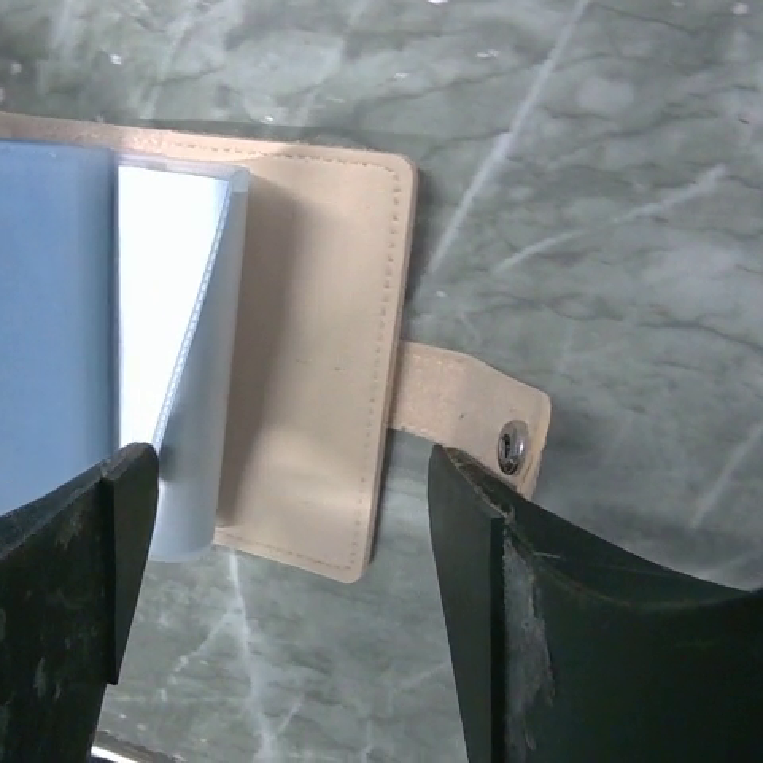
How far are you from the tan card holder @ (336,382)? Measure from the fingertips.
3 centimetres.

